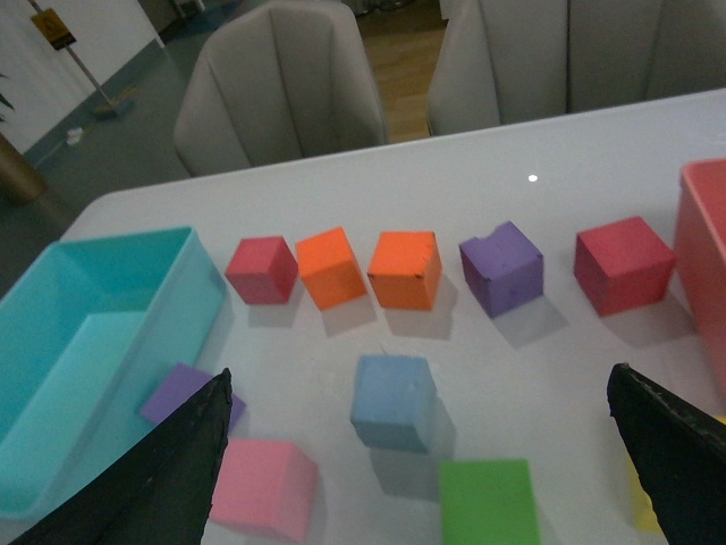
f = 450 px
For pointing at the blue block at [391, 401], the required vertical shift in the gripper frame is down.
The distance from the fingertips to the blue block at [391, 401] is 27.3 cm.
